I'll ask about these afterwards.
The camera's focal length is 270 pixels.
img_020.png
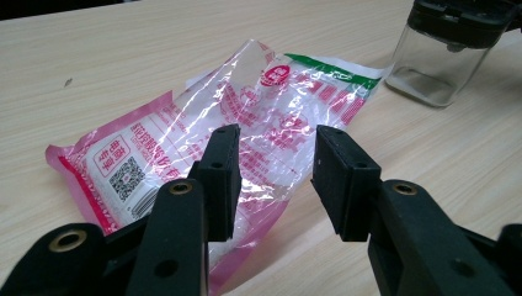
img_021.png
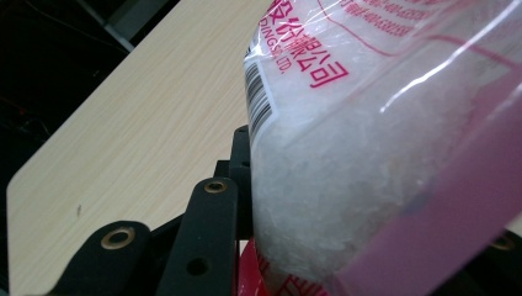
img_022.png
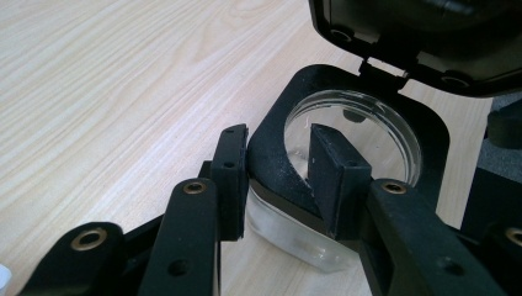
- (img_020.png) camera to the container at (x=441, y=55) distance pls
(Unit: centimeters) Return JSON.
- {"result_cm": 25.4}
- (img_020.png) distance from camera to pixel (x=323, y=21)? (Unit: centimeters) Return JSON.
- {"result_cm": 41.4}
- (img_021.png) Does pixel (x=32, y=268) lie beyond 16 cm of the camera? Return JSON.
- {"result": true}
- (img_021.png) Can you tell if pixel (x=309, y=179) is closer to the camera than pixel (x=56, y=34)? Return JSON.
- {"result": true}
